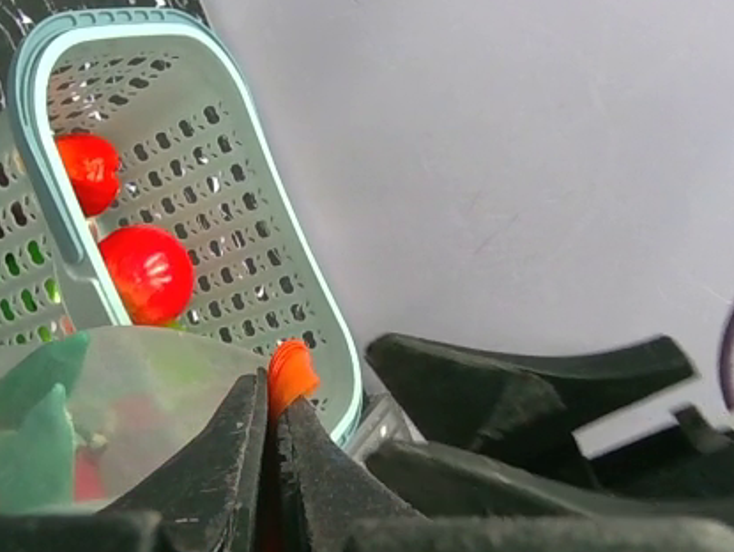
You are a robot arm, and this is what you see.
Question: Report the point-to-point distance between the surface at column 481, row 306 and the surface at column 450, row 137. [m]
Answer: approx. 0.192 m

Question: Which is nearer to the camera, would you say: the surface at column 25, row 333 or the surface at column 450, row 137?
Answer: the surface at column 25, row 333

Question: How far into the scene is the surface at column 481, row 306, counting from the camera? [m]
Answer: approx. 0.805 m

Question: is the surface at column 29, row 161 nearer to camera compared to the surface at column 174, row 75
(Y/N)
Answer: Y

